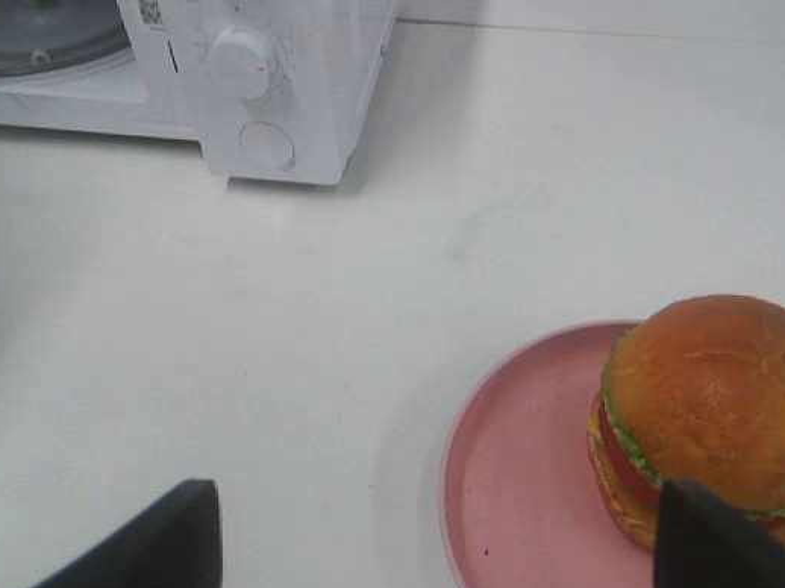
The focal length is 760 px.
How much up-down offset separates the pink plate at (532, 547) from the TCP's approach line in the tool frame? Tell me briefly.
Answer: 154mm down in the tool frame.
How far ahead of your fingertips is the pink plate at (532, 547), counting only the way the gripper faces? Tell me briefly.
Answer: 204mm in the pointing direction.
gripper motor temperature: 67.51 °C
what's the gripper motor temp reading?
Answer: 67.51 °C
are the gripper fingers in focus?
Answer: No, the dark fingers at the bottom edge are blurry.
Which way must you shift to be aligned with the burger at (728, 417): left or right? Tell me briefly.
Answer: Right!
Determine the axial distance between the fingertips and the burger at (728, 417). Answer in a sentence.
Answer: The burger at (728, 417) is 152mm ahead.
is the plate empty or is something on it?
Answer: It's not empty, there's a burger on it.
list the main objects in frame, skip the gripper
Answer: burger, pink plate, white microwave
